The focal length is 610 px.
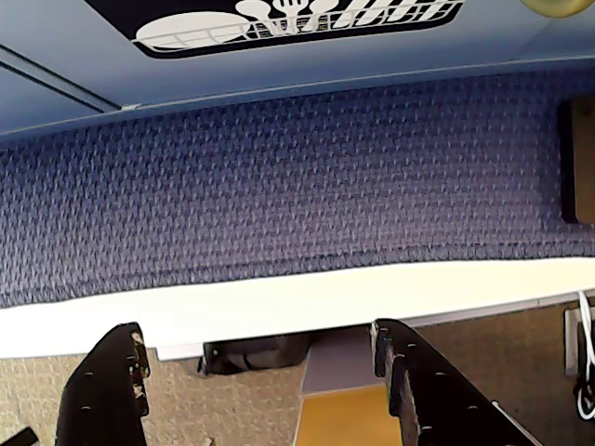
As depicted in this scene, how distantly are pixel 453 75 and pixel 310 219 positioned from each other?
0.11 metres

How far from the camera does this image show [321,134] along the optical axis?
13.45 inches

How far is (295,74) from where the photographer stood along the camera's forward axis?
0.32 m

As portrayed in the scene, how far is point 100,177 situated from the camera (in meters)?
0.35

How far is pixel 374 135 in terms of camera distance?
34.0 cm

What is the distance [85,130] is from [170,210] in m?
0.07

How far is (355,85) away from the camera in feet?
1.10

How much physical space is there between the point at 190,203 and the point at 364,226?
10.1 cm

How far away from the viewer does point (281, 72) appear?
31.1 cm

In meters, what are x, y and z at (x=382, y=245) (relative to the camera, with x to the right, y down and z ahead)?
(0.036, 0.015, 0.345)

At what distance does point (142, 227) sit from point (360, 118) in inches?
5.52

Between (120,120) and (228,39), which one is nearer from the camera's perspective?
(228,39)

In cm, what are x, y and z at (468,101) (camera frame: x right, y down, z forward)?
(8.3, -6.6, 33.6)

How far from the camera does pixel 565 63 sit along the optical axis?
1.082ft

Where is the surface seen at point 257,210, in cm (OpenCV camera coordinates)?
(-3.5, -0.5, 34.7)

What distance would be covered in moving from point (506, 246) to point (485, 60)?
4.09 inches

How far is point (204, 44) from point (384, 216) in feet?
0.46

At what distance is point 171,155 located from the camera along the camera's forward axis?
1.139 feet

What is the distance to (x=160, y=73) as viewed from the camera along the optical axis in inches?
11.49
